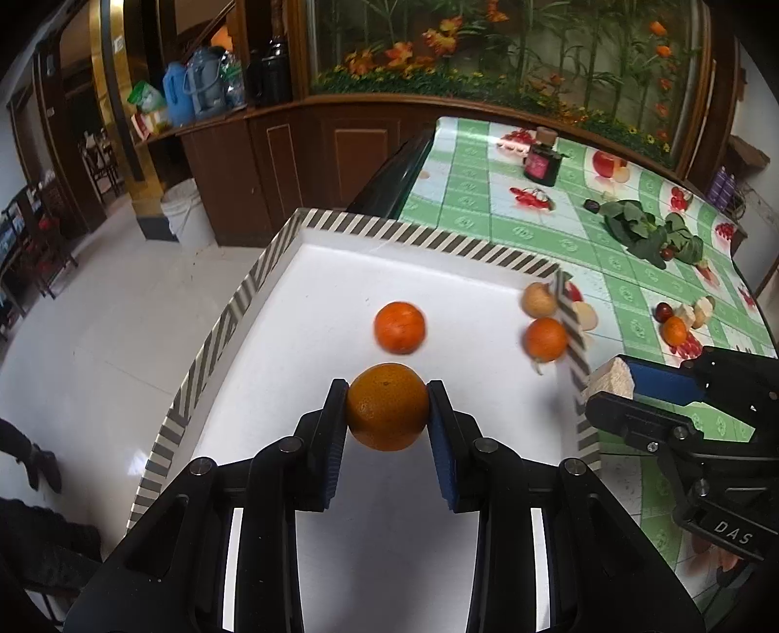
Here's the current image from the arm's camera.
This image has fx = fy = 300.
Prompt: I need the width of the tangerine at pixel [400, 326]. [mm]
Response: 33 mm

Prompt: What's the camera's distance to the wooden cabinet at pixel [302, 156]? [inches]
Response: 47.0 in

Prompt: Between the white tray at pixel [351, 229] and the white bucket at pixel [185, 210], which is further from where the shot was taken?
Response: the white bucket

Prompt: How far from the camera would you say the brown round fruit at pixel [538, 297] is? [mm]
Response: 208 mm

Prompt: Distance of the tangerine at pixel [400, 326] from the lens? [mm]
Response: 177 mm

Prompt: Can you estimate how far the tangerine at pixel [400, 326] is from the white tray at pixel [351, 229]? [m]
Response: 0.102 m

